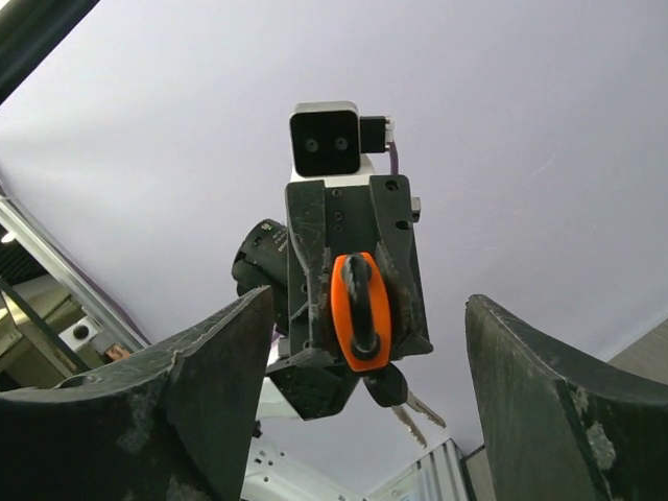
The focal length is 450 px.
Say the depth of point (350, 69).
69.6 cm.
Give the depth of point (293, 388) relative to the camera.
37.4 cm.
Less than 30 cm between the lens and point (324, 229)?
Yes.
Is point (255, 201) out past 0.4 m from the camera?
Yes.
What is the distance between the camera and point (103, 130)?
75.1 cm.
